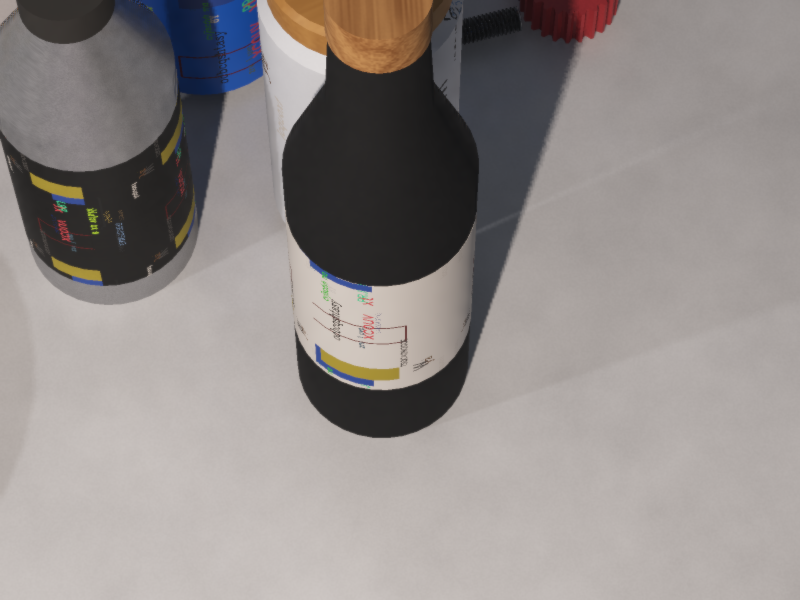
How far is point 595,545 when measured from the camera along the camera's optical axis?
871mm

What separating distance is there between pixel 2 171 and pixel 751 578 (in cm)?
30.7

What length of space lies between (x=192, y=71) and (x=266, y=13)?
0.405ft

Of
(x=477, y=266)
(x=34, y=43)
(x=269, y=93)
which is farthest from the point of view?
(x=477, y=266)

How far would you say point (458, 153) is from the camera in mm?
762

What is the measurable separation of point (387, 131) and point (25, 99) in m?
0.138

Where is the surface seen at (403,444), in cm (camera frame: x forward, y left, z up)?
(88.8, -0.1, -5.0)

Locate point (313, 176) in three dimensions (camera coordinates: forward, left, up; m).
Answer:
(0.759, 0.026, 0.036)

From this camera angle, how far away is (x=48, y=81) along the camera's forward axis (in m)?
0.801

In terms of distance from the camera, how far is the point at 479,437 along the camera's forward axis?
2.918 feet

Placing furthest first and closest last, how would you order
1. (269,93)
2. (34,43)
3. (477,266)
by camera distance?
1. (477,266)
2. (269,93)
3. (34,43)

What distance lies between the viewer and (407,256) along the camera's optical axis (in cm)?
77.2

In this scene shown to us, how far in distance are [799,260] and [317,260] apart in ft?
0.707

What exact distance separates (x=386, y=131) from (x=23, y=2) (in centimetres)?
12.8

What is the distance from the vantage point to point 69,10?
77.8cm

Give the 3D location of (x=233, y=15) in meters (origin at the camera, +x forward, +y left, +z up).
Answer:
(0.904, 0.059, 0.100)

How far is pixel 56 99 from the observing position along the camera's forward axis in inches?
31.65

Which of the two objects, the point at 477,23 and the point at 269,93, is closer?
the point at 269,93

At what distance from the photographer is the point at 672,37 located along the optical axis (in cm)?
96.4

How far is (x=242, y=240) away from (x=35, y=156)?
0.118 metres

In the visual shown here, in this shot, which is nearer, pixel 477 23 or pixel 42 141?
pixel 42 141

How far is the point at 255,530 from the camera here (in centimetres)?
87.4
